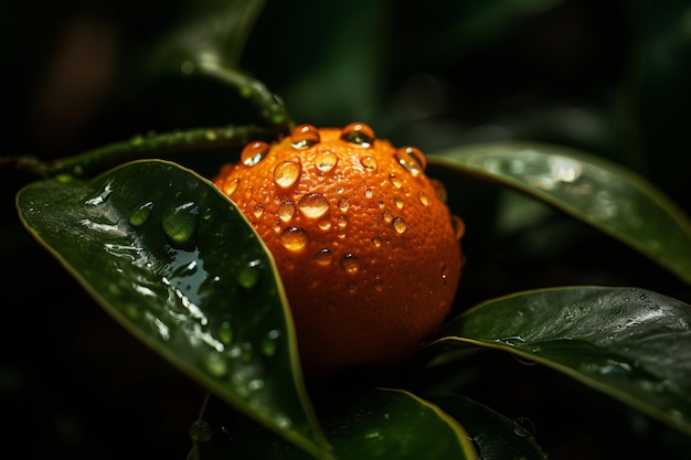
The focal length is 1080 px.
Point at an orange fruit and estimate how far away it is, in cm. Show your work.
Location: (350, 241)
Opposite edges: (290, 135), (414, 351)
Size in pixels = √((414 - 290)² + (351 - 135)²) = 249 px
Physical size ≈ 4.7 cm
Depth = focal length · physical size / size in pixels = 1080 · 4.7 / 249 = 20.4 cm
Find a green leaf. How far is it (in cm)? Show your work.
Location: (586, 195)
Opposite edges: (434, 156), (690, 239)
Size in pixels = √((690 - 434)² + (239 - 156)²) = 269 px
Physical size ≈ 6.5 cm
Depth = focal length · physical size / size in pixels = 1080 · 6.5 / 269 = 26.1 cm
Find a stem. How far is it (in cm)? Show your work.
Location: (144, 149)
Opposite edges: (2, 164), (278, 131)
Size in pixels = √((278 - 2)² + (164 - 131)²) = 278 px
Physical size ≈ 6.1 cm
Depth = focal length · physical size / size in pixels = 1080 · 6.1 / 278 = 23.7 cm
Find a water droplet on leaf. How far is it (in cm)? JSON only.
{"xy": [181, 224], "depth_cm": 19.3}
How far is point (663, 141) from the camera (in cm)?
31.4
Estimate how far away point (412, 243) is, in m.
0.21
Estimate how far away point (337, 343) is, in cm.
20.3
